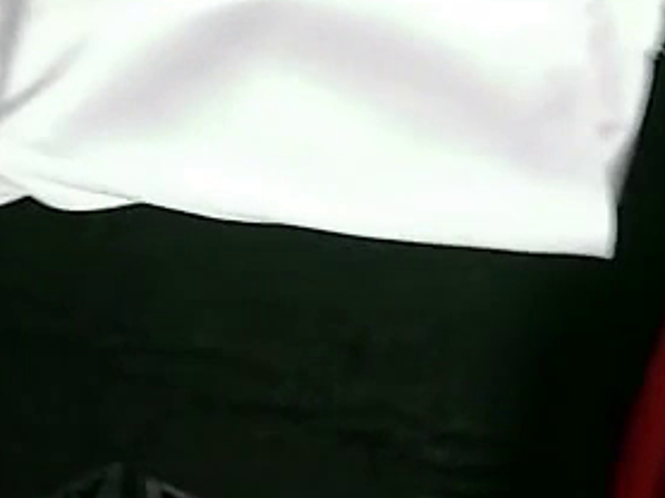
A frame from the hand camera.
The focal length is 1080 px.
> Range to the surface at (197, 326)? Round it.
25 centimeters.
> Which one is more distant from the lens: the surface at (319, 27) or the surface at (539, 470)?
The surface at (539, 470).
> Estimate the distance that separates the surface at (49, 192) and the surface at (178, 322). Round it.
4 centimeters.
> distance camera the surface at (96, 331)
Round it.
25 centimeters.
